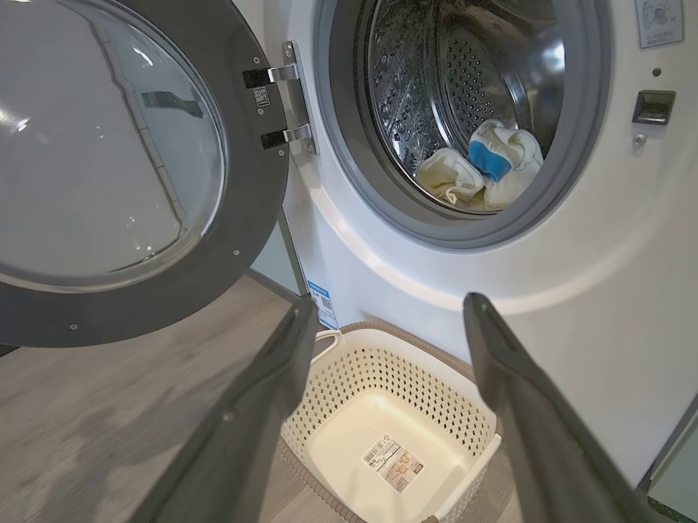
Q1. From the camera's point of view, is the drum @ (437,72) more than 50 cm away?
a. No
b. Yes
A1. b

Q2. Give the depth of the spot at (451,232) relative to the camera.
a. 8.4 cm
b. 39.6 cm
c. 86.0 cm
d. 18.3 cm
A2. b

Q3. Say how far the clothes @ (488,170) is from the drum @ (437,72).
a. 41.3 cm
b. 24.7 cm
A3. b

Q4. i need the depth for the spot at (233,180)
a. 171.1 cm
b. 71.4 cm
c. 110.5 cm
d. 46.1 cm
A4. d

